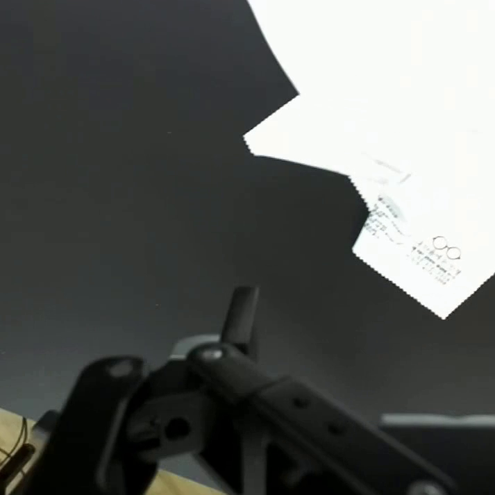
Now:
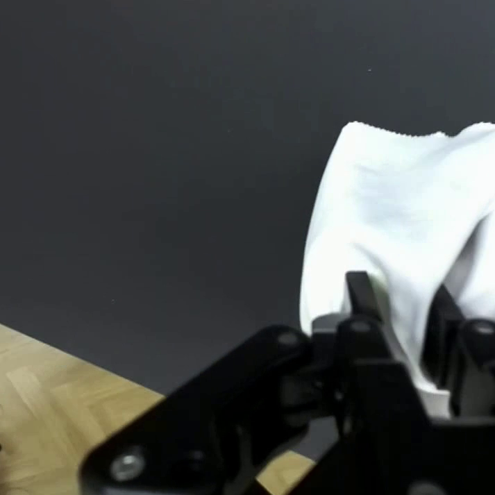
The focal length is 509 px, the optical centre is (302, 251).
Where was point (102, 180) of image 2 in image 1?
out of view
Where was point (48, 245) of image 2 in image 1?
out of view
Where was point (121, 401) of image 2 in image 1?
hidden
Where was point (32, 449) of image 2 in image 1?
hidden
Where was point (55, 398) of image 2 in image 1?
hidden
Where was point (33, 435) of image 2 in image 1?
hidden
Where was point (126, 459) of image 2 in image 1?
on the gripper
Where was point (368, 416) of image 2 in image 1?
on the gripper
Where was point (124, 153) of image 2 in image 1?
out of view
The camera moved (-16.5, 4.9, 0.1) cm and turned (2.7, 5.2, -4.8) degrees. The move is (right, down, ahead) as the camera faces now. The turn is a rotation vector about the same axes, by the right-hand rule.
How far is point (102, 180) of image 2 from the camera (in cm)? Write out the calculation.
Match in image 1: out of view, so can't triangulate
Estimated depth ~ 40.7 cm
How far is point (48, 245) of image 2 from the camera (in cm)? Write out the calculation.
Match in image 1: out of view, so can't triangulate
Estimated depth ~ 43.7 cm
